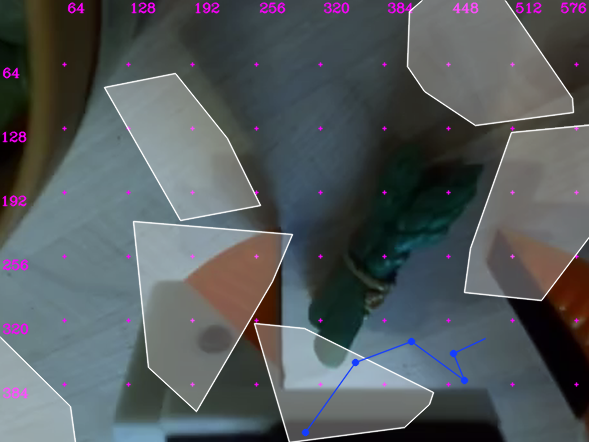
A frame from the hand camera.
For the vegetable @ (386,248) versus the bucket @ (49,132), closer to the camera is the bucket.
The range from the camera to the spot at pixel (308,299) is 22.1cm.
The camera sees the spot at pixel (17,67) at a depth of 10.4cm.
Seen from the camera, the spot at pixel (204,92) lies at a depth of 16.4cm.
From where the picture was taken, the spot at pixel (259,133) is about 17.3cm away.
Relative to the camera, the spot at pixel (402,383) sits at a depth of 25.7cm.
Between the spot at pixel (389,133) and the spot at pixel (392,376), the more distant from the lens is the spot at pixel (392,376).
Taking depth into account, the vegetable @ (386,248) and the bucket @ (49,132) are 13.0cm apart.
